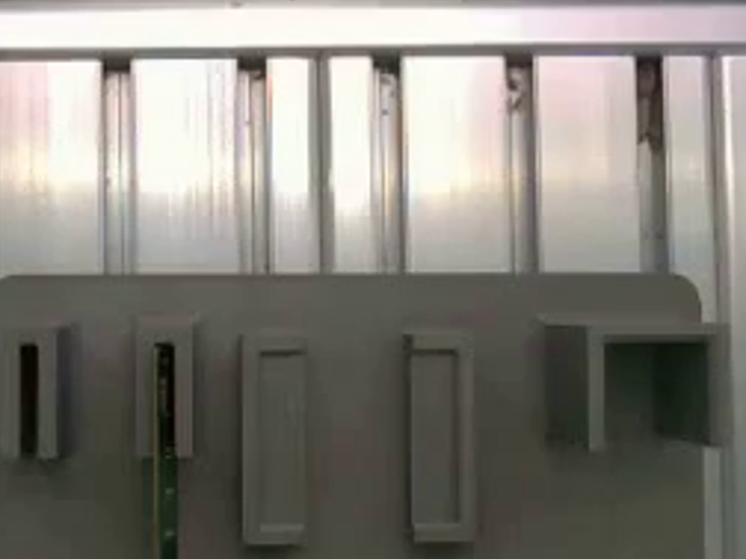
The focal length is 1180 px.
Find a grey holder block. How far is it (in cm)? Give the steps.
Location: (273, 359)
Endpoints: (275, 332), (275, 545)
Span in pixels = 545 - 332 = 213 px
Physical span ~ 5.9 cm
Distance from the camera = focal length * physical span / span in pixels = 1180 * 5.9 / 213 = 32.7 cm
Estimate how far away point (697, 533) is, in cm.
34.1
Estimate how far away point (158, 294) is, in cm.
33.4
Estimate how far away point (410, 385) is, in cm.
33.2
